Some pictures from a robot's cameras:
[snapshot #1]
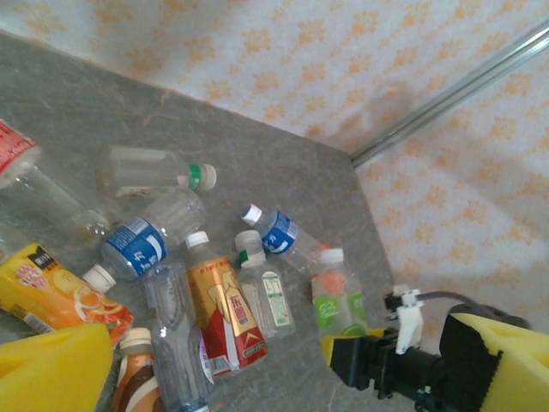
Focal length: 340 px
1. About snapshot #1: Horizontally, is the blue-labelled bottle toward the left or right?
left
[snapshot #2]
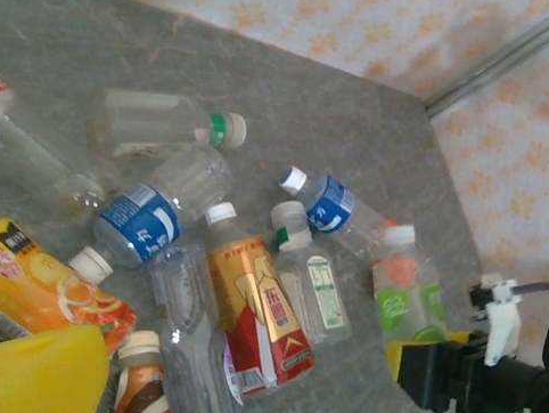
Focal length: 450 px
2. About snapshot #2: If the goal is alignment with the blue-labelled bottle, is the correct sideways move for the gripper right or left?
left
